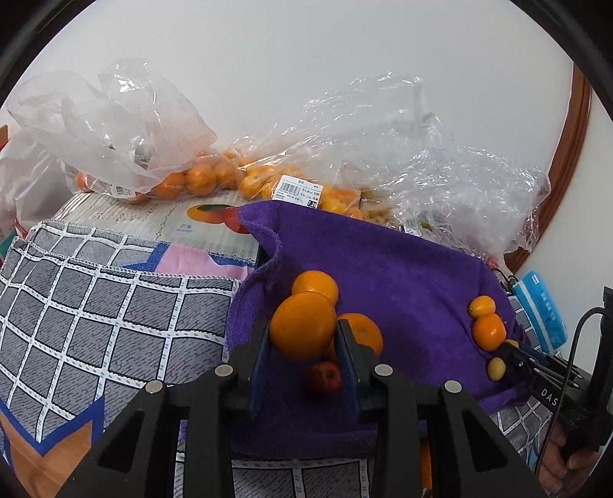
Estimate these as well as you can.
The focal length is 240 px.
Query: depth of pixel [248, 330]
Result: 0.119 meters
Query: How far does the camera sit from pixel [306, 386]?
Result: 0.128 meters
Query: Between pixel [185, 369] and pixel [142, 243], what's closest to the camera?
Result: pixel [185, 369]
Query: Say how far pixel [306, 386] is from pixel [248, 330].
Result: 0.050 meters
